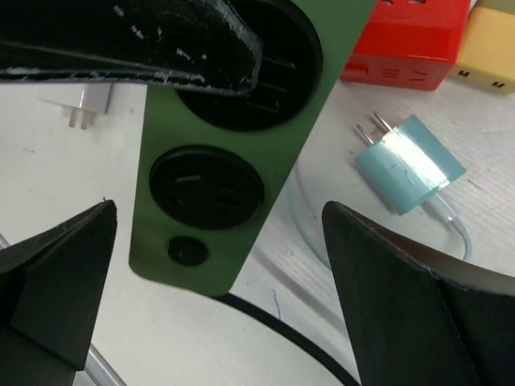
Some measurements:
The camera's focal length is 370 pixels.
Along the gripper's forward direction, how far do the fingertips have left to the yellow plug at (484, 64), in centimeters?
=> Approximately 8.3 centimeters.
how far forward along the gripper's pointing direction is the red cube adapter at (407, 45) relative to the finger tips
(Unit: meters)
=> About 0.075 meters along the axis.
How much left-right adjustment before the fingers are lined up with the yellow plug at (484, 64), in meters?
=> Should be 0.140 meters to the right.
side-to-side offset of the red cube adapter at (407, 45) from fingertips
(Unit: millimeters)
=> Probably 90 millimeters to the right.
